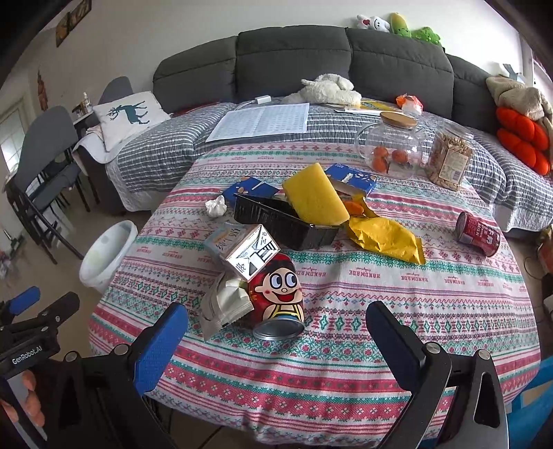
Verify: width of the yellow sponge at (315, 201) > 10 cm? True or false?
false
Report the depth value at the snack jar at (392, 152).
36.6 cm
How long would a straight line from the yellow sponge at (315, 201) to the white plastic trash bin at (104, 256) be?
52.6 cm
